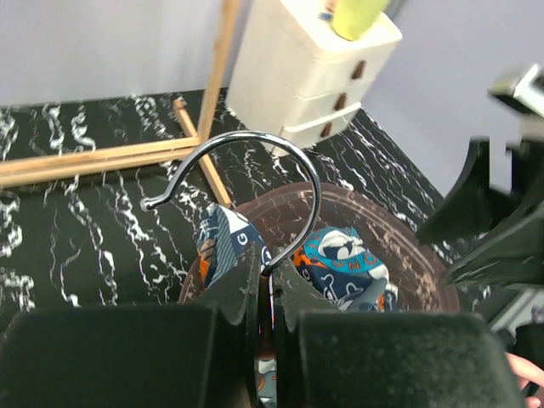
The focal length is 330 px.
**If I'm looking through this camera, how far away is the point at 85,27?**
about 53.1 cm

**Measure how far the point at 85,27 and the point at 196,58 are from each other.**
about 21.9 cm

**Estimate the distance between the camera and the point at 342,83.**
about 65.5 cm

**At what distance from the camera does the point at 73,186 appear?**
about 52.7 cm

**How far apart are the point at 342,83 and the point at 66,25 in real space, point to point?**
about 48.6 cm

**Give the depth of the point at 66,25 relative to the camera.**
about 51.5 cm

